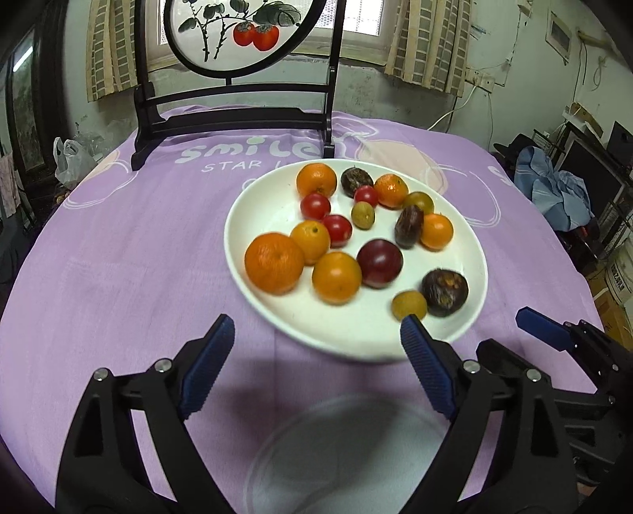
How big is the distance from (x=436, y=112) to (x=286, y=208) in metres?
1.023

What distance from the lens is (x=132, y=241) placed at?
209 millimetres

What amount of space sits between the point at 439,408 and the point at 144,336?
0.656ft

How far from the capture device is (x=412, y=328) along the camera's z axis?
98 millimetres

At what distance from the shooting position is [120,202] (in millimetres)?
247

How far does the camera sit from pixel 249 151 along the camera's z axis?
0.341m

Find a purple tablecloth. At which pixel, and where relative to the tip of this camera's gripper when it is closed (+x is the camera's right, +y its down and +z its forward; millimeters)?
(118, 276), offset (-194, -10, 49)

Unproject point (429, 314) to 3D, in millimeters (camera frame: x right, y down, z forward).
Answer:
(94, 53, 184)

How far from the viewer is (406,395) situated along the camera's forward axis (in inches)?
5.77

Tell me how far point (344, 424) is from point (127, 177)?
43.4 cm

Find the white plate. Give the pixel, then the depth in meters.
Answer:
[269, 206], 0.249 meters

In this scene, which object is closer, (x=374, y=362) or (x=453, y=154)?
(x=374, y=362)

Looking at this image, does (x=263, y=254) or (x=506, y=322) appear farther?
(x=506, y=322)

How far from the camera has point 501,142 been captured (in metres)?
0.929

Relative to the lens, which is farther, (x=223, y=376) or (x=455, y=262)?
(x=455, y=262)

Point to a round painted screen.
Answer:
[237,35]

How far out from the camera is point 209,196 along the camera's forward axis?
0.864 feet

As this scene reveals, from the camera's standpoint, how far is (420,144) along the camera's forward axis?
40.8 centimetres

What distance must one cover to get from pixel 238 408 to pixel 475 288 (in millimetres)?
213

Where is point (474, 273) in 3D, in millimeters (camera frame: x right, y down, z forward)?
(152, 22, 197)
